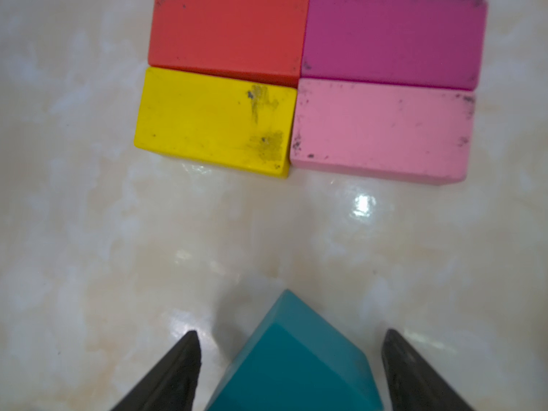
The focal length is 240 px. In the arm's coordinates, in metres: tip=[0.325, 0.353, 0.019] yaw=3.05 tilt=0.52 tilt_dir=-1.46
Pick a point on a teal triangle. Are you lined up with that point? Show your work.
Teal triangle: pixel (290, 370)
Going straight down, the gripper lands at: (292, 348)
Offset right in the picture ~ 0.002 m
Offset up in the picture ~ 0.006 m (as if seen from straight overhead; perspective puts the point's pixel below the landing spot)
Picture right, in the arm's axes = (cos(yaw), sin(yaw)) = (cos(3.05), sin(3.05)) = (-0.996, 0.091)
Picture up, in the arm's axes = (-sin(yaw), cos(yaw)) = (-0.091, -0.996)
Move = offset right * picture right + offset up * picture up = 0.002 * (-0.996, 0.091) + 0.006 * (-0.091, -0.996) = (-0.003, -0.006) m
Target = tip + move = (0.325, 0.353) + (-0.003, -0.006) = (0.322, 0.347) m
Length of the move = sqrt((-0.003)**2 + (-0.006)**2) = 0.007 m
Lined up (within 0.02 m)? 0.007 < 0.02, so yes
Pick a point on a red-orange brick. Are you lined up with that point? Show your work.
Red-orange brick: pixel (228, 37)
Going straight down, the gripper lands at: (292, 348)
Offset right in the picture ~ -0.024 m
Offset up in the picture ~ 0.110 m
Picture right, in the arm's axes = (cos(yaw), sin(yaw)) = (cos(3.05), sin(3.05)) = (-0.996, 0.091)
Picture up, in the arm's axes = (-sin(yaw), cos(yaw)) = (-0.091, -0.996)
Move = offset right * picture right + offset up * picture up = -0.024 * (-0.996, 0.091) + 0.110 * (-0.091, -0.996) = (0.014, -0.112) m
Target = tip + move = (0.325, 0.353) + (0.014, -0.112) = (0.339, 0.241) m
Length of the move = sqrt(0.014**2 + (-0.112)**2) = 0.113 m
Lined up (within 0.02 m)? 0.113 >= 0.02, so no
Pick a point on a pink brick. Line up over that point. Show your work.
Pink brick: pixel (380, 132)
Going straight down, the gripper lands at: (292, 348)
Offset right in the picture ~ 0.031 m
Offset up in the picture ~ 0.075 m
Picture right, in the arm's axes = (cos(yaw), sin(yaw)) = (cos(3.05), sin(3.05)) = (-0.996, 0.091)
Picture up, in the arm's axes = (-sin(yaw), cos(yaw)) = (-0.091, -0.996)
Move = offset right * picture right + offset up * picture up = 0.031 * (-0.996, 0.091) + 0.075 * (-0.091, -0.996) = (-0.038, -0.072) m
Target = tip + move = (0.325, 0.353) + (-0.038, -0.072) = (0.287, 0.281) m
Length of the move = sqrt((-0.038)**2 + (-0.072)**2) = 0.081 m
Lined up already (within 0.02 m)? 0.081 >= 0.02, so no
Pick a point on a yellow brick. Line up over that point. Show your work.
Yellow brick: pixel (215, 120)
Going straight down, the gripper lands at: (292, 348)
Offset right in the picture ~ -0.029 m
Offset up in the picture ~ 0.081 m
Picture right, in the arm's axes = (cos(yaw), sin(yaw)) = (cos(3.05), sin(3.05)) = (-0.996, 0.091)
Picture up, in the arm's axes = (-sin(yaw), cos(yaw)) = (-0.091, -0.996)
Move = offset right * picture right + offset up * picture up = -0.029 * (-0.996, 0.091) + 0.081 * (-0.091, -0.996) = (0.022, -0.083) m
Target = tip + move = (0.325, 0.353) + (0.022, -0.083) = (0.347, 0.270) m
Length of the move = sqrt(0.022**2 + (-0.083)**2) = 0.086 m
Lined up already (within 0.02 m)? 0.086 >= 0.02, so no
